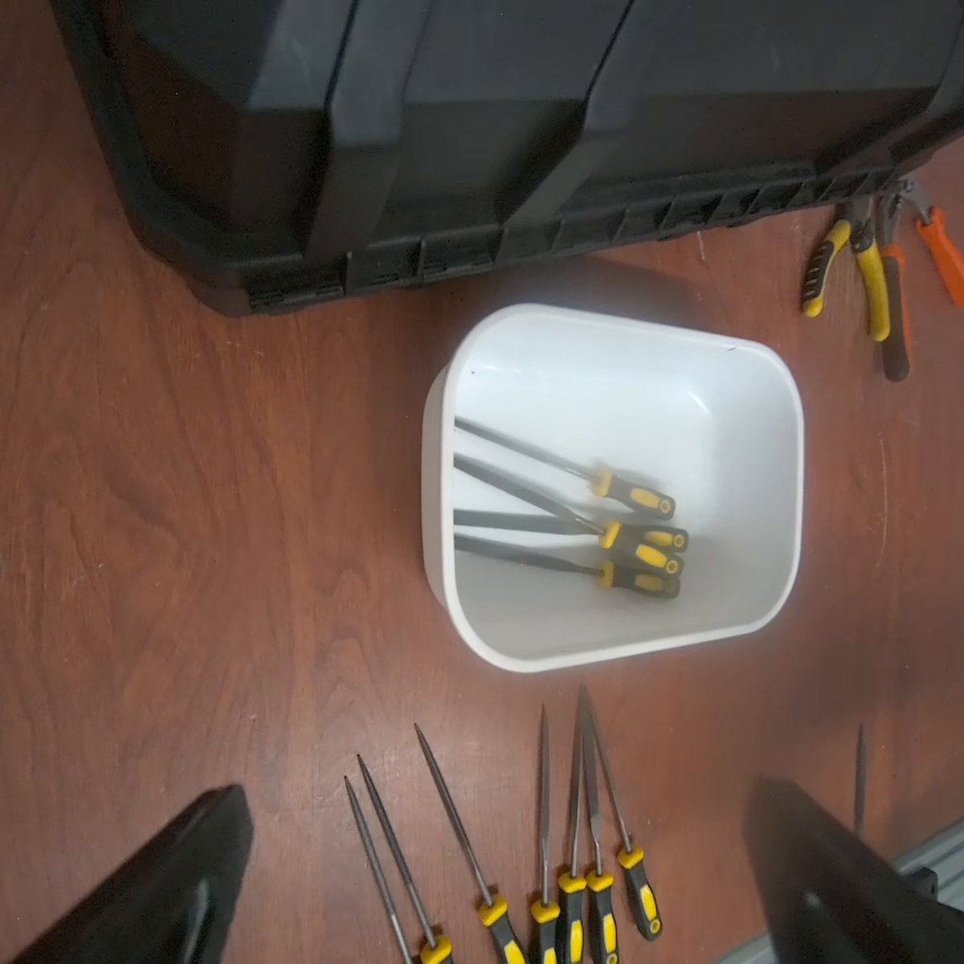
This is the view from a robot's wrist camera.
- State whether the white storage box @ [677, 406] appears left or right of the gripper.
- Right.
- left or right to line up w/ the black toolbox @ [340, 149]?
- Left.
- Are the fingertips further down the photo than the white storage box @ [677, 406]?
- Yes.
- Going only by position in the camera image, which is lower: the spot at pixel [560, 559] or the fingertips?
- The fingertips.
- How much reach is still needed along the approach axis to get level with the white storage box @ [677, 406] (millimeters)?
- 301 mm.
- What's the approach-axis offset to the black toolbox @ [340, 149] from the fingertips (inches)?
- 3.0 in.
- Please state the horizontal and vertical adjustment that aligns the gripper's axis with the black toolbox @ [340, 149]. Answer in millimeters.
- Left 36 mm, then up 98 mm.
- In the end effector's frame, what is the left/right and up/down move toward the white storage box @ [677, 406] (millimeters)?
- Right 123 mm, then down 32 mm.
